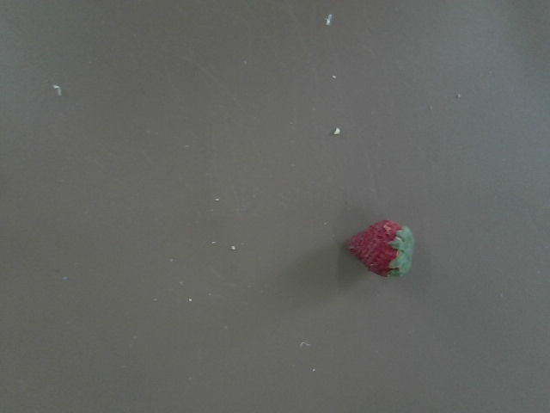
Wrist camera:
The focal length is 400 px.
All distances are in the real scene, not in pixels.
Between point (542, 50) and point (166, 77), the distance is 24.0cm.
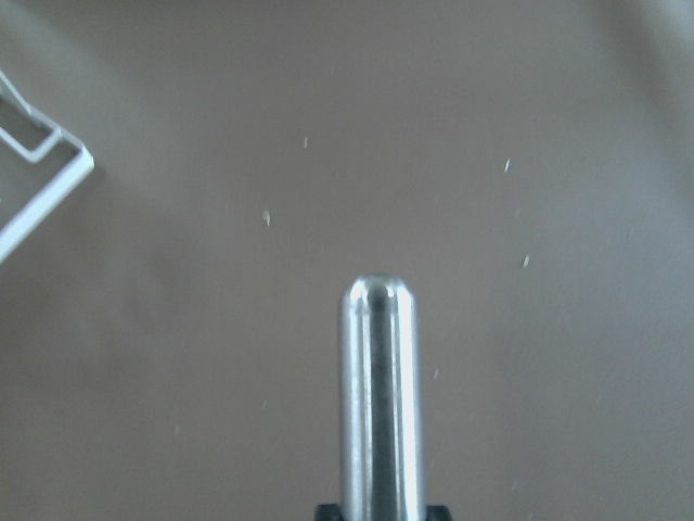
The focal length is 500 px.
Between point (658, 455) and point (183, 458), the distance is 28.3cm.
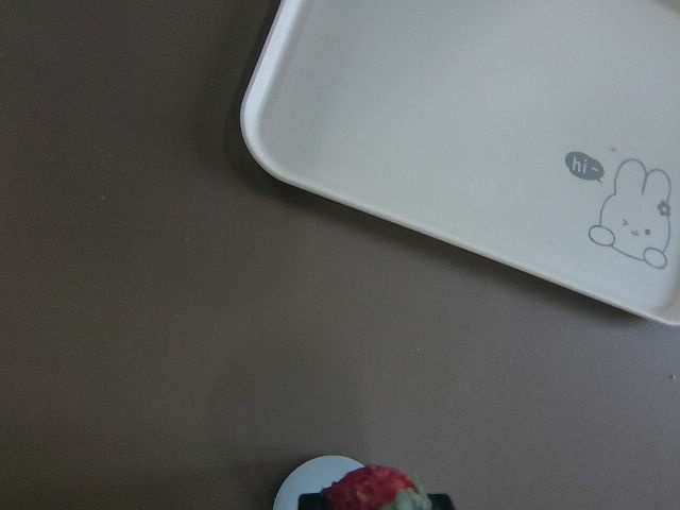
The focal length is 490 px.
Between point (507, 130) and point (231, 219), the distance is 17.1cm.
